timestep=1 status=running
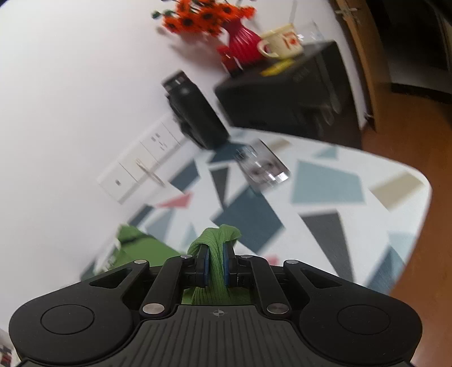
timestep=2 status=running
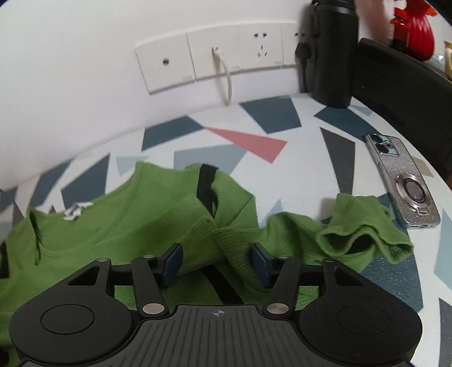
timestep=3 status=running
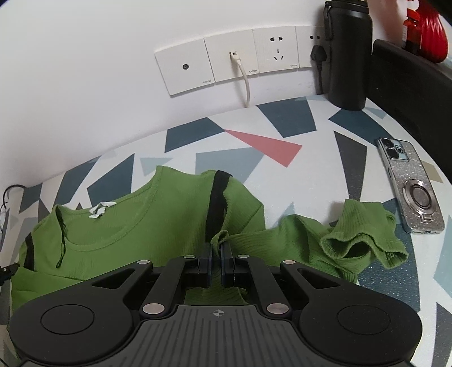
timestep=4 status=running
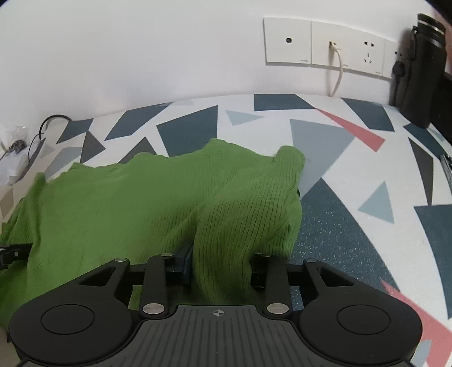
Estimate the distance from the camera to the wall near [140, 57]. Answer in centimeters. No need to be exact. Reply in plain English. From the viewpoint of this photo, the wall near [140, 57] is 32 cm away.
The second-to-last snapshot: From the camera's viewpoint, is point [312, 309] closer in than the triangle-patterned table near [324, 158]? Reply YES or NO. YES
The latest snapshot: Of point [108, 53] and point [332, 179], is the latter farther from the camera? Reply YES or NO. NO
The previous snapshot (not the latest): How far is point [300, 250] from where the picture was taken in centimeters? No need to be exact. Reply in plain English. The distance from the camera to point [300, 250] is 17 cm.
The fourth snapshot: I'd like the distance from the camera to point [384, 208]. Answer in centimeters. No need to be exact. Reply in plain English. In camera coordinates, point [384, 208] has a depth of 18 cm.
